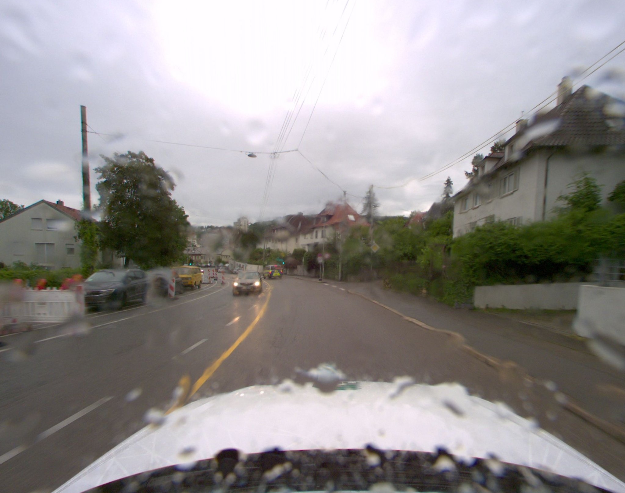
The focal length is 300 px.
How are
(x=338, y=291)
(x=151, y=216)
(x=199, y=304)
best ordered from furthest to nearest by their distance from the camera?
(x=151, y=216)
(x=338, y=291)
(x=199, y=304)

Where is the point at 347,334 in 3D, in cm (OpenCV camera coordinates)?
(82, 203, 668)

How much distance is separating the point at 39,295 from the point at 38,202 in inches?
1396

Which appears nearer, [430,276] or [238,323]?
[238,323]

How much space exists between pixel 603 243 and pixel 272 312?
11.3 m

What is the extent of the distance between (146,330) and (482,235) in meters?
10.6

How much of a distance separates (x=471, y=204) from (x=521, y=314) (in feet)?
60.4

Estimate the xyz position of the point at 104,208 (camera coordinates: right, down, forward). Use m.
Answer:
(-22.09, -3.87, 33.77)

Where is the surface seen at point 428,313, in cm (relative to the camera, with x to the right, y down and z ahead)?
(374, 212, 910)

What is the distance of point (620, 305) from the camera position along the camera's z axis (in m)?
4.87

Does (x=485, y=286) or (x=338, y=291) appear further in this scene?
(x=338, y=291)

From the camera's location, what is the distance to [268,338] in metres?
6.64

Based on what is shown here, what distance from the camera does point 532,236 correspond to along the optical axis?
9314mm

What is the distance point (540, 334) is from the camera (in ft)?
19.0

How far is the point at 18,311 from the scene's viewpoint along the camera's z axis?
8.36m

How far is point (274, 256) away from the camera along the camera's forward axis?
61970 millimetres

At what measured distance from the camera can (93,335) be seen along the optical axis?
7.39 meters

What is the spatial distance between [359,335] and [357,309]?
14.8 feet

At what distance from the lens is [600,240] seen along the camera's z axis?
905 centimetres

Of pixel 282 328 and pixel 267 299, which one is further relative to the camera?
pixel 267 299

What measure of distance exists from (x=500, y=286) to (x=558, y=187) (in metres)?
8.94

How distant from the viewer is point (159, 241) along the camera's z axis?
35073mm

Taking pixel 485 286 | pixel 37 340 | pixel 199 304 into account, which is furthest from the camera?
pixel 199 304
